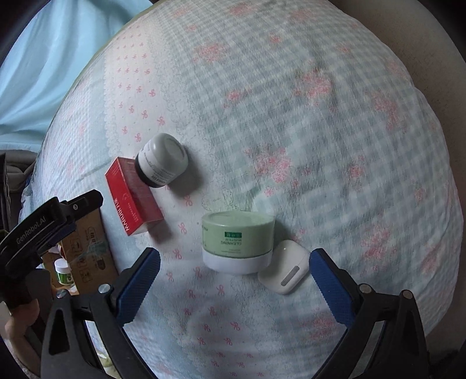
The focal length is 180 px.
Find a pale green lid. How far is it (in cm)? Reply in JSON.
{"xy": [230, 233], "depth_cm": 13.3}
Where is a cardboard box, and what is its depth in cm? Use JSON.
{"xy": [139, 213], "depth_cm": 19.0}
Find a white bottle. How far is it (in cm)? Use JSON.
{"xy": [162, 159], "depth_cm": 16.6}
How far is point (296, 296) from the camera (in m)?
0.169
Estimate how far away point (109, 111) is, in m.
0.253
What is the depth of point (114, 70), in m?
0.255
